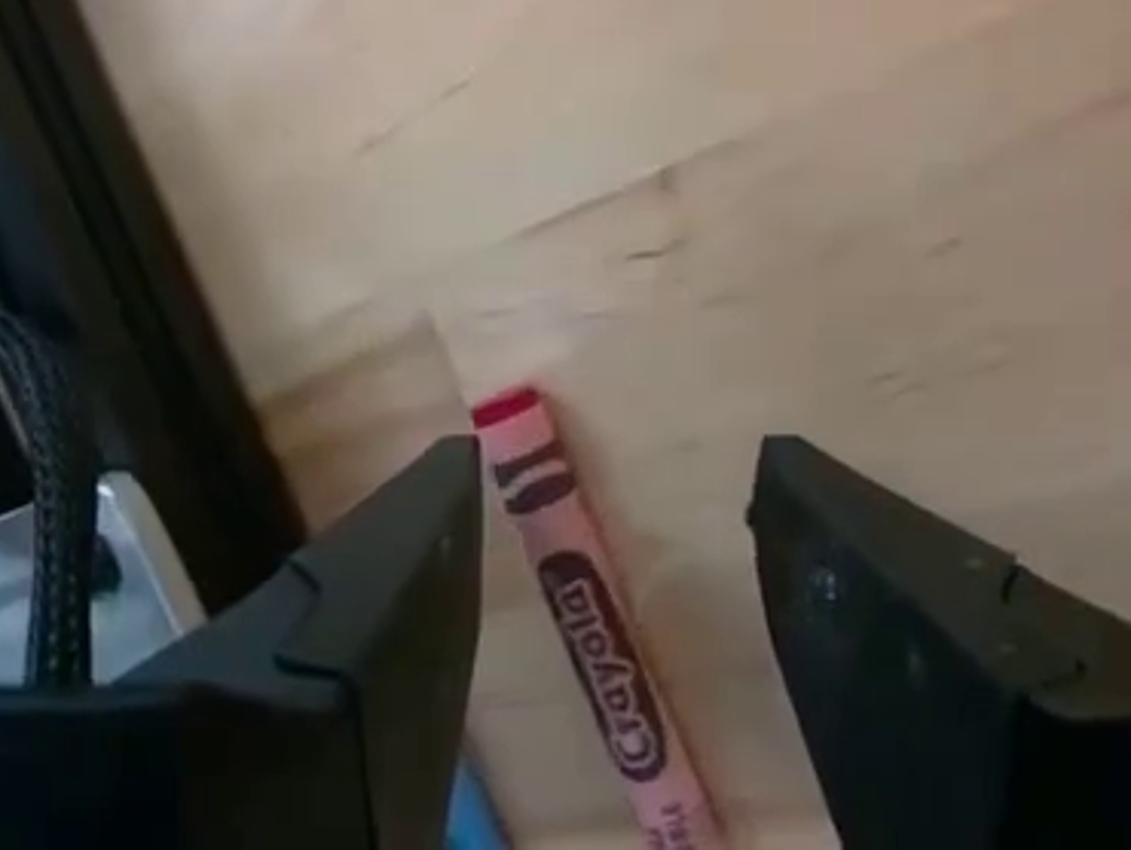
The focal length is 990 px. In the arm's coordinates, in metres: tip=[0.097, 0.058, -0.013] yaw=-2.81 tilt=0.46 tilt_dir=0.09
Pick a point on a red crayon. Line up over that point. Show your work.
Red crayon: at (585, 637)
Where the gripper would land: (634, 470)
Error right in the image ≈ -0.005 m
Error up in the image ≈ -0.021 m
Image right, in the arm's axes = (cos(yaw), sin(yaw)) = (cos(-2.81), sin(-2.81)) = (-0.946, -0.326)
Image up, in the arm's axes = (-sin(yaw), cos(yaw)) = (0.326, -0.946)
Move = error right · image right + error up · image up = -0.005 · (-0.946, -0.326) + (-0.021) · (0.326, -0.946) = (-0.002, 0.021) m
Target = tip + move = (0.097, 0.058) + (-0.002, 0.021) = (0.095, 0.079) m
Distance to move = √((-0.002)² + 0.021²) = 0.021 m
Already lined up (within 0.02 m)? 0.021 ≥ 0.02, so no
